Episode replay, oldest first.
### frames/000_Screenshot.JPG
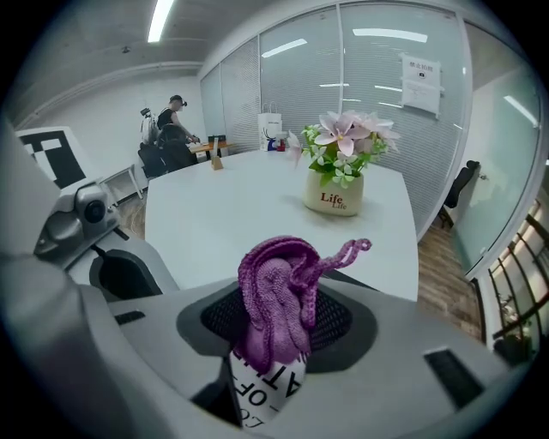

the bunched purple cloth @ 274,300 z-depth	69 millimetres
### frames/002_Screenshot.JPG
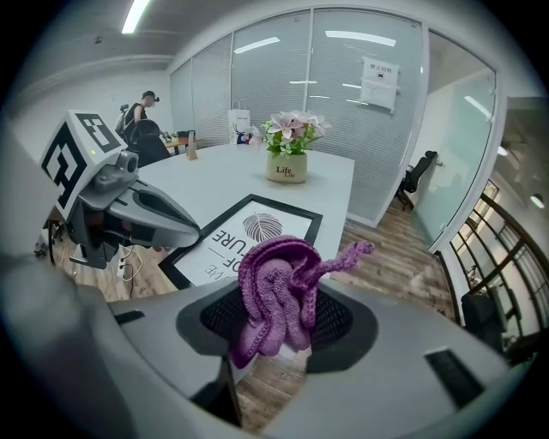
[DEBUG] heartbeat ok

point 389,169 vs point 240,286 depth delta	940 millimetres
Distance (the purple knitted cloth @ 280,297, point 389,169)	1579 millimetres
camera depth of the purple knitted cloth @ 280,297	76 millimetres
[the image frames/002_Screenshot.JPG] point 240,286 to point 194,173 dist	460 millimetres
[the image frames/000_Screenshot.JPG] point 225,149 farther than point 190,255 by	2240 millimetres
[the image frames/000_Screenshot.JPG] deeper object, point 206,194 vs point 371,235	point 206,194
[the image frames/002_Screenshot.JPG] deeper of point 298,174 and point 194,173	point 194,173
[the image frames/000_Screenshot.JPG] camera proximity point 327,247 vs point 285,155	point 327,247
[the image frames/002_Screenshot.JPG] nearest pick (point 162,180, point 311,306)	point 311,306
